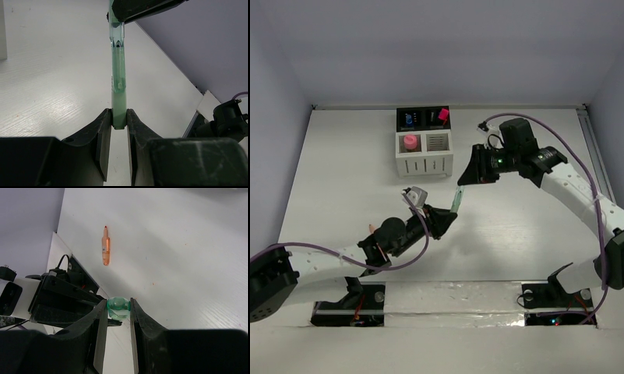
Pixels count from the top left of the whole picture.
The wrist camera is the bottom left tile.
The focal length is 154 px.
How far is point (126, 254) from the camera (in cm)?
42.3
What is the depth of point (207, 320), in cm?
30.4
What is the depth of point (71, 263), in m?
0.609
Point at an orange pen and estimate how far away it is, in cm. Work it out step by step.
Pixel: (105, 246)
Edge pixels: (106, 225), (106, 265)
Apparent size = 265 - 225 = 40 px
Actual size ≈ 11.9 cm
Distance = focal length × actual size / apparent size = 154 × 11.9 / 40 = 45.8 cm
